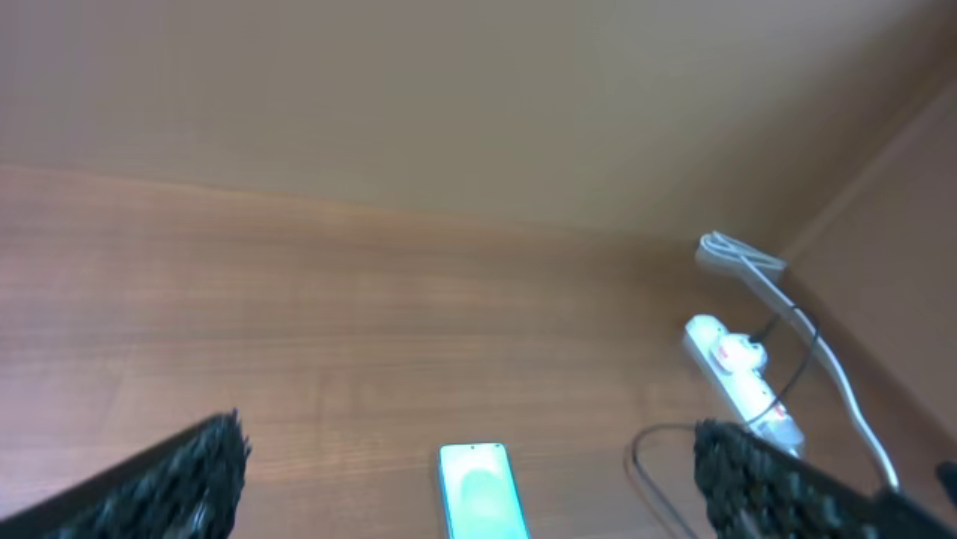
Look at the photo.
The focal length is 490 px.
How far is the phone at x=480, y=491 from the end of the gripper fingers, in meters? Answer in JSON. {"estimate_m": 0.377}
